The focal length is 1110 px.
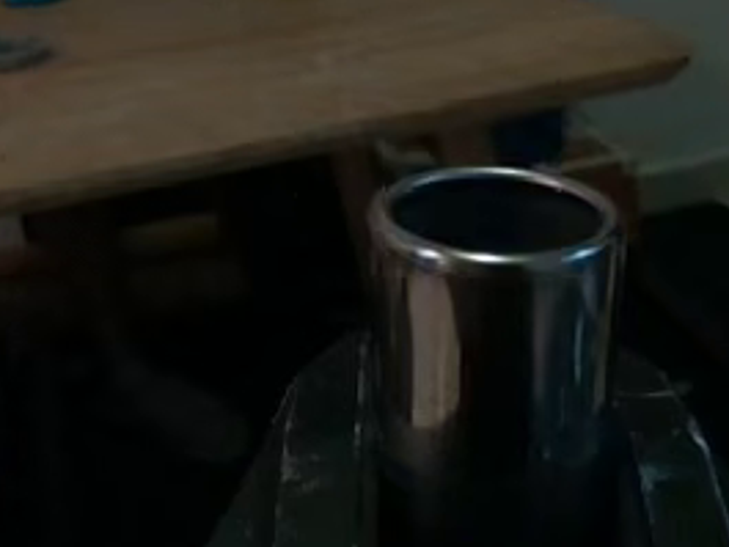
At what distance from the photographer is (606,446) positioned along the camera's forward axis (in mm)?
79

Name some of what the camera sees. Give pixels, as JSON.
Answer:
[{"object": "wooden table", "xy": [114, 70]}]

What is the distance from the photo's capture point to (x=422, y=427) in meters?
0.077

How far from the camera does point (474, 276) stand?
0.072 metres

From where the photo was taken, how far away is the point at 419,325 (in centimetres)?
7.5

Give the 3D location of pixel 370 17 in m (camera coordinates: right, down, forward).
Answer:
(0.003, -0.191, 0.807)

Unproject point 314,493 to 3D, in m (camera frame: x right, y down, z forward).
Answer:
(-0.003, 0.015, 0.074)

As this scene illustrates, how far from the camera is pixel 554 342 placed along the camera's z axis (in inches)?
2.89

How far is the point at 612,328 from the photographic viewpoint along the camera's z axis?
77mm

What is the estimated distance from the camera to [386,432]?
80 millimetres

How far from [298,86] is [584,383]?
0.626 metres

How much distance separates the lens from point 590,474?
0.078 meters
